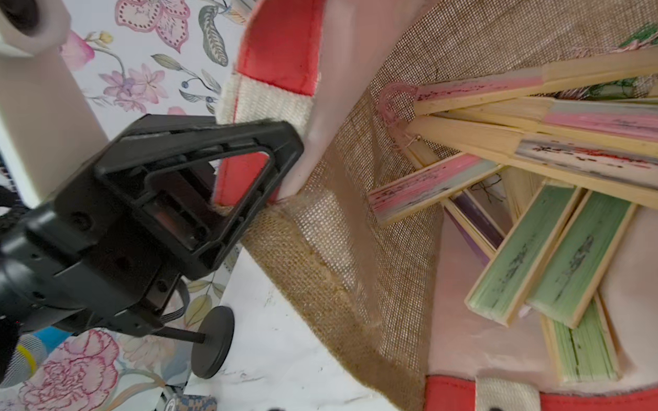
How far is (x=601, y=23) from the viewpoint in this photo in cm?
24.7

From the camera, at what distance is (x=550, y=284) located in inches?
7.75

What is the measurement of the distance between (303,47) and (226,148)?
0.176ft

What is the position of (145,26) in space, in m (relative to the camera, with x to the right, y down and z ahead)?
(-0.310, -0.286, 0.692)

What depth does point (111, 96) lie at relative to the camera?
67.0 cm

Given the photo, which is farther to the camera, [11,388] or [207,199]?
[11,388]

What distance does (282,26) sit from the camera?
0.410ft

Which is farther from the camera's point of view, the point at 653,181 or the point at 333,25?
the point at 653,181

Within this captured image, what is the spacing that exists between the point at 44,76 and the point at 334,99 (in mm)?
116

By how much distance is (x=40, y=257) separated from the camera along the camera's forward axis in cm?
14.5

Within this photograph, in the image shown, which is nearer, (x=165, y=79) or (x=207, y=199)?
(x=207, y=199)

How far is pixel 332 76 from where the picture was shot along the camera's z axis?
0.475 ft

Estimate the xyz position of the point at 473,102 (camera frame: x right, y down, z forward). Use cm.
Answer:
(12.0, -7.9, 28.0)

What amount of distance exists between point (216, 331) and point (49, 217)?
0.54 m

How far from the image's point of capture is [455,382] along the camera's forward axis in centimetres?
21.0

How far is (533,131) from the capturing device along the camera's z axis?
9.65 inches

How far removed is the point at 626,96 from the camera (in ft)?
0.80

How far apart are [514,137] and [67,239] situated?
265 mm

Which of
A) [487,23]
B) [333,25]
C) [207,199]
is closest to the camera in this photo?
[333,25]

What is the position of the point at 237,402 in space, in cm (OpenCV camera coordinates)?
(-13.0, 27.0, 52.4)

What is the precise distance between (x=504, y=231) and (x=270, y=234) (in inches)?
7.14

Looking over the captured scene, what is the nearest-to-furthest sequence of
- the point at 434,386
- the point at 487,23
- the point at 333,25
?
the point at 333,25
the point at 434,386
the point at 487,23

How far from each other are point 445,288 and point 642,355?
0.14 metres
